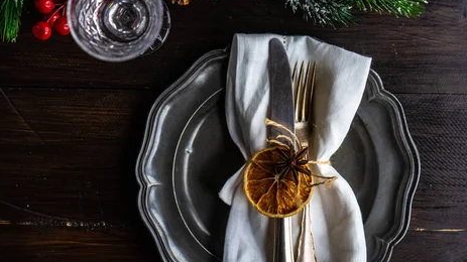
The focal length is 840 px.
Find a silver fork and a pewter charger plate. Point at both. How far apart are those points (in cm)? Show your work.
Silver fork: pixel (304, 138), depth ≈ 75.4 cm
Pewter charger plate: pixel (215, 157), depth ≈ 77.6 cm
Offset in the image plane ≈ 8.1 cm
Depth offset = 77.6 - 75.4 = 2.2 cm
Distance = sqrt(offset in the image plane^2 + depth offset^2) = sqrt(8.1^2 + 2.2^2) = 8.4 cm
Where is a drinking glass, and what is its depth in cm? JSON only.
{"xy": [117, 14], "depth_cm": 75.0}
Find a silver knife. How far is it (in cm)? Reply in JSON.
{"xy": [284, 119], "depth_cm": 74.3}
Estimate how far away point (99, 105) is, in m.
0.784
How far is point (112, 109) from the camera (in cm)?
78.3
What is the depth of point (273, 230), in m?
0.759
